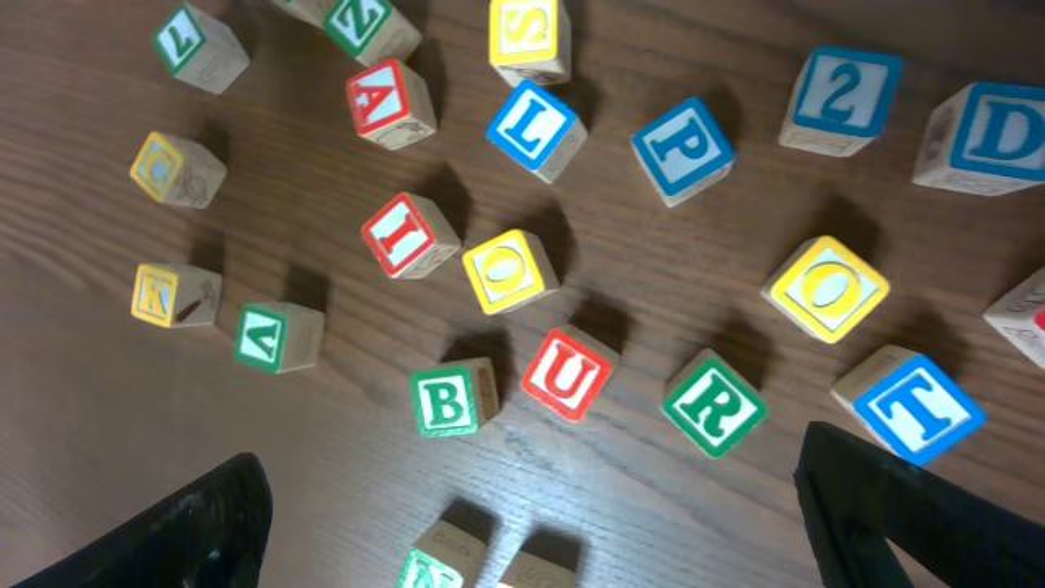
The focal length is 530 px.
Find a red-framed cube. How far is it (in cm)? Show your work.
Position in the image: (575, 361)
Edges: (537, 353), (600, 390)
Size in the image = √((600 − 537)² + (390 − 353)²) = 73 px
Actual size ≈ 3.0 cm
Depth = focal length × actual size / size in the image = 530 × 3.0 / 73 = 21.8 cm
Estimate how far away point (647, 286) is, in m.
0.24
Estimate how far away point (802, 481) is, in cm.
9.6
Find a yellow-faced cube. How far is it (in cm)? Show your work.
Position in the image: (825, 288)
Edges: (790, 259), (863, 319)
Size in the image = √((863 − 790)² + (319 − 259)²) = 94 px
Actual size ≈ 3.3 cm
Depth = focal length × actual size / size in the image = 530 × 3.3 / 94 = 18.6 cm
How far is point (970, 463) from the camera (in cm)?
20.5
